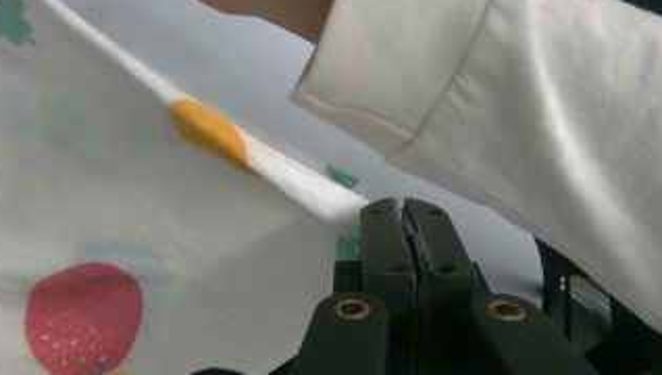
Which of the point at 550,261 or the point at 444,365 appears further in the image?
the point at 550,261

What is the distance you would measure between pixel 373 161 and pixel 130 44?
154 mm

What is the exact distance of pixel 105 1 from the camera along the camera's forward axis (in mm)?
271

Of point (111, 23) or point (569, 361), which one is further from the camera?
point (111, 23)

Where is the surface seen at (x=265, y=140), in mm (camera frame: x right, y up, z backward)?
(-37, 26, -261)

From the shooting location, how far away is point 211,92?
264mm

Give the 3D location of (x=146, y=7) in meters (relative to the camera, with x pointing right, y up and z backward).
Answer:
(-0.110, 0.108, -0.283)

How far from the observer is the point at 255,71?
0.289 meters

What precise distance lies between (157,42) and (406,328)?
246 millimetres

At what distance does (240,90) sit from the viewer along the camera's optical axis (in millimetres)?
275

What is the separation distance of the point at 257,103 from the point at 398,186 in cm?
10.0

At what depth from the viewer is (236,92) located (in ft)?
0.894

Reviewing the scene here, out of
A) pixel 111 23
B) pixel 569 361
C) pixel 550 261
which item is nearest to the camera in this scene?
pixel 569 361

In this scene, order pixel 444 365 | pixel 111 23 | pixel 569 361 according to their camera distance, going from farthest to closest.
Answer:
pixel 111 23 > pixel 444 365 > pixel 569 361

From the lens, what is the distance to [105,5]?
0.269 m

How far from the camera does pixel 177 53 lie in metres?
0.271

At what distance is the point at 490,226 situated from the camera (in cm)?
29.9

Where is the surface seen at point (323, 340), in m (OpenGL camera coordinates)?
(-0.001, -0.021, -0.063)

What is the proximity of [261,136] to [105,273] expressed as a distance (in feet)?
0.354

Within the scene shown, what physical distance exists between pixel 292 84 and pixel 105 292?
0.547 ft

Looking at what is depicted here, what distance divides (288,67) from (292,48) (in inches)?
0.84

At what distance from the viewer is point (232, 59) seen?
28.7 cm

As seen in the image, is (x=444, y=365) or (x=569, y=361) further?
(x=444, y=365)
